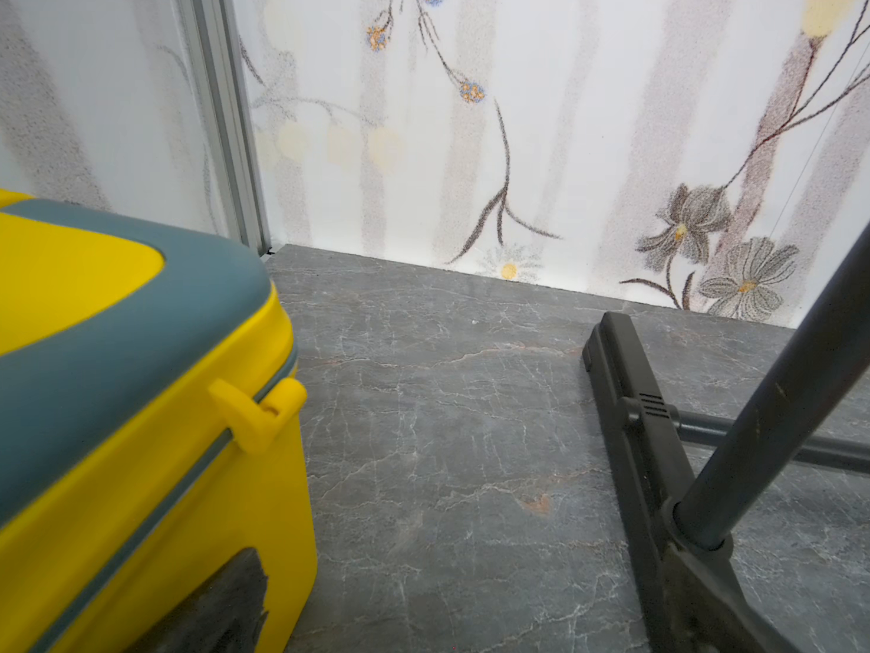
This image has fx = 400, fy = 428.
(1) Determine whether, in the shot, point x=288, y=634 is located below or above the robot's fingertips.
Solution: Point x=288, y=634 appears below the robot's fingertips in the shot.
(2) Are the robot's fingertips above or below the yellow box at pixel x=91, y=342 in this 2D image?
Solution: In the 2D image, the robot's fingertips are below the yellow box at pixel x=91, y=342.
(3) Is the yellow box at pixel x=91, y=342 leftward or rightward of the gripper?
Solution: It's left for the yellow box at pixel x=91, y=342.
